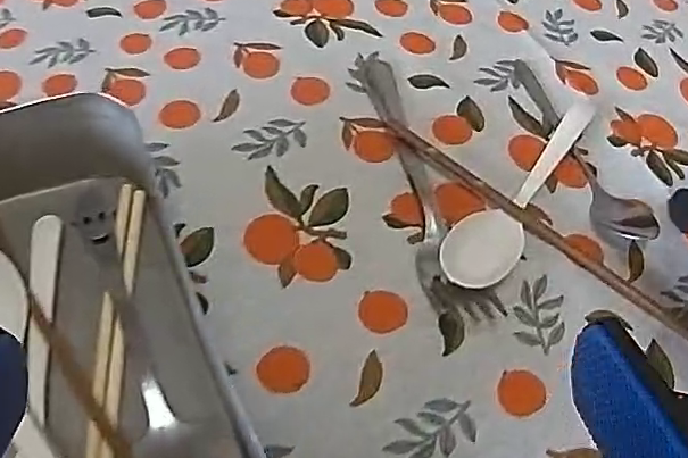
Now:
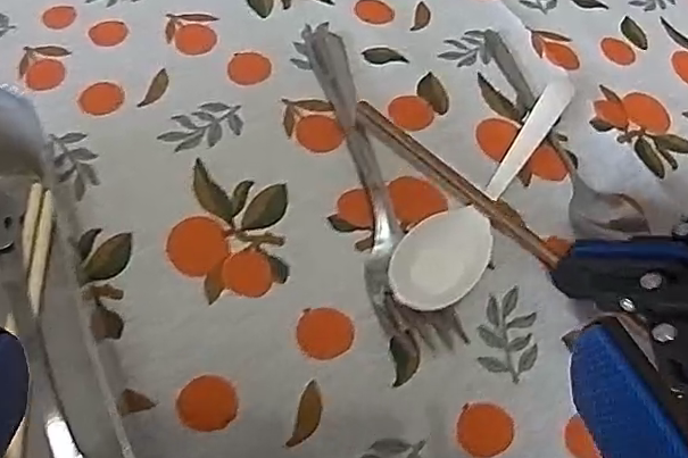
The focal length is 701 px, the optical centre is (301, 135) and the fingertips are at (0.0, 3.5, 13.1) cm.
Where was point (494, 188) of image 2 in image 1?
[524, 194]
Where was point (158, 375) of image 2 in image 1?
[240, 346]
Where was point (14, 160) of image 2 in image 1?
[110, 163]
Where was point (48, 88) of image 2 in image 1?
[131, 104]
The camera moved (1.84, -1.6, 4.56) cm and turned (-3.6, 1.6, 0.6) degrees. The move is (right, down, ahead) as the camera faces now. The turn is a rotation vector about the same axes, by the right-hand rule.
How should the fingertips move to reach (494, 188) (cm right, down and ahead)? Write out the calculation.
In image 1: (524, 194)
Lens distortion: small
Corrected for the turn = (524, 194) rotated by (3.6, -1.6, -0.6) degrees = (502, 147)
Disparity in y = 147 - 188 = -41 px
Pixels from centre = 147 - 135 = 12 px
Depth = (focal length × move down - pixels from centre × move ahead) / disparity = (701 × (-1.6) - 12 × 4.56) / (-41) = (-1121.6 - 54.72) / (-41) = -1176.32 / (-41) = 28.7 cm
Right of the camera ≈ 8.2 cm
Down from the camera ≈ 2.2 cm
From the fingertips = (right, down, depth) - fingertips = (8.2, 2.2, 28.7) - (0.0, 3.5, 13.1) = (8.2, -1.3, 15.6) cm
If I closed now, would that point be between the fingertips? no
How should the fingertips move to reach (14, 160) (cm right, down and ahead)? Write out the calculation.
In image 1: (110, 163)
Lens distortion: too large to triangulate
Depth by eye ≈ 27.3 cm
Right of the camera ≈ -11.9 cm
Down from the camera ≈ 1.1 cm
From the fingertips = (right, down, depth) - fingertips = (-11.9, 1.1, 27.3) - (0.0, 3.5, 13.1) = (-11.9, -2.4, 14.2) cm
If I closed now, would that point be between the fingertips? no
